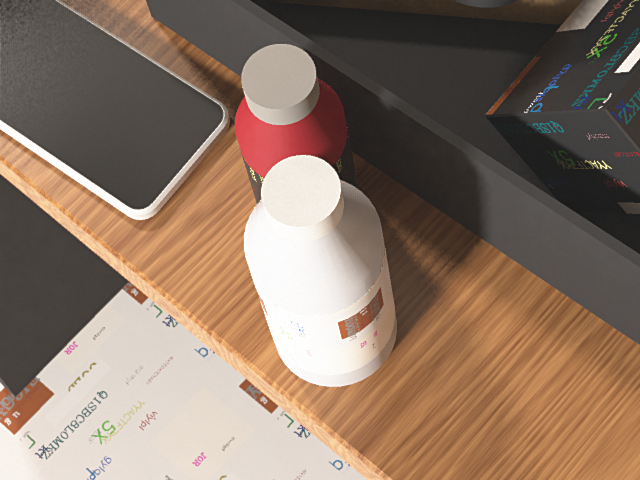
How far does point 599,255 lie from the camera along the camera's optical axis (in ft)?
2.300

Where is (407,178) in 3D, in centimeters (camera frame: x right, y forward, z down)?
(4.0, 78.2, -2.8)

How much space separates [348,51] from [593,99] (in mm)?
169

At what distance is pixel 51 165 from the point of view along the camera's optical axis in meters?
0.817

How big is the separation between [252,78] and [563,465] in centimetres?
21.1

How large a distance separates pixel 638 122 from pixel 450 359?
142mm

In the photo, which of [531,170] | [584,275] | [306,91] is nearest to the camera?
[306,91]

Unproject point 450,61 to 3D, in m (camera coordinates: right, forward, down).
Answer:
(0.062, 0.815, -0.084)

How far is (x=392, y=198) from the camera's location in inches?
31.13

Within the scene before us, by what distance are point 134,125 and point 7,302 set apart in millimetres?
820

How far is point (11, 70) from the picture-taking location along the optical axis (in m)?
0.832

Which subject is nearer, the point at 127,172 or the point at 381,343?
the point at 381,343

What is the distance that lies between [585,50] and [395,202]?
11.7 centimetres

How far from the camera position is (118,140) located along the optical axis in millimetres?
809

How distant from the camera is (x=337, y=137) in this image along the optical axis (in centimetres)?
71.0

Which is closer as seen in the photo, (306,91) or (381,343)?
(306,91)

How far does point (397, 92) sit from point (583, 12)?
9.8cm

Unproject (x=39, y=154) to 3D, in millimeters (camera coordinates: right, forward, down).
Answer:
(-133, 816, -40)

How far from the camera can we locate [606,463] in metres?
0.728

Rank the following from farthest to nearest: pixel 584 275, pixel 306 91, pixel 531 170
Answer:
pixel 531 170, pixel 584 275, pixel 306 91

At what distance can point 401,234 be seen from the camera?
78.3 cm

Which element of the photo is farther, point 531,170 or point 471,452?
point 531,170

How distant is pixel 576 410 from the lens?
739 mm
